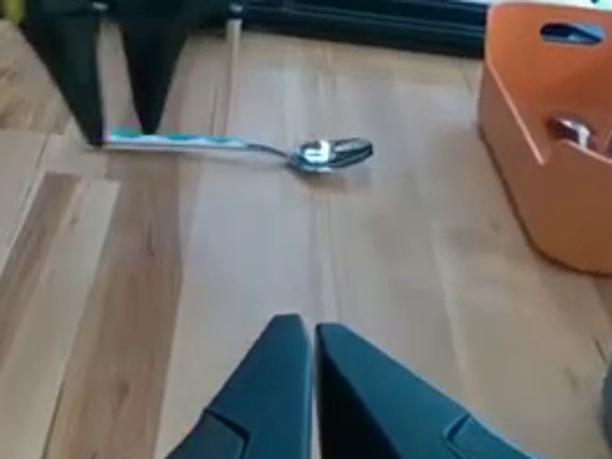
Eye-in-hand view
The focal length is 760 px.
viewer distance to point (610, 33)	0.54 metres
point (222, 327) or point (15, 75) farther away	point (15, 75)
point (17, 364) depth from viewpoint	0.32 metres
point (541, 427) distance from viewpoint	0.34 metres
